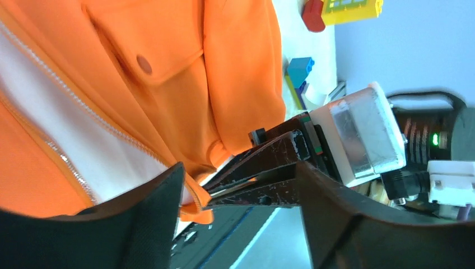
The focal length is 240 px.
1. From the camera's viewpoint, would 'go right of the zipper teeth at pixel (x=15, y=39)' be a good hint for finding the jacket at pixel (x=140, y=79)?
A: no
B: yes
B
2. Sweeping a sheet leftward across the whole view, which ends up covered last: the zipper teeth at pixel (x=15, y=39) or the jacket at pixel (x=140, y=79)?
A: the zipper teeth
B: the jacket
A
